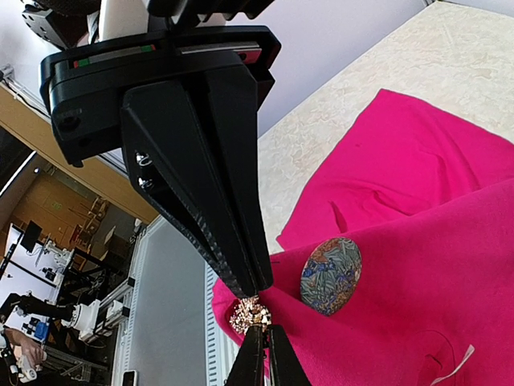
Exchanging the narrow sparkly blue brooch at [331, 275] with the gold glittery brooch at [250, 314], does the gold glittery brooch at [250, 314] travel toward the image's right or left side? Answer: right
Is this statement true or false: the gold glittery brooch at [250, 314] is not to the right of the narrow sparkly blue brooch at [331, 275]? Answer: true
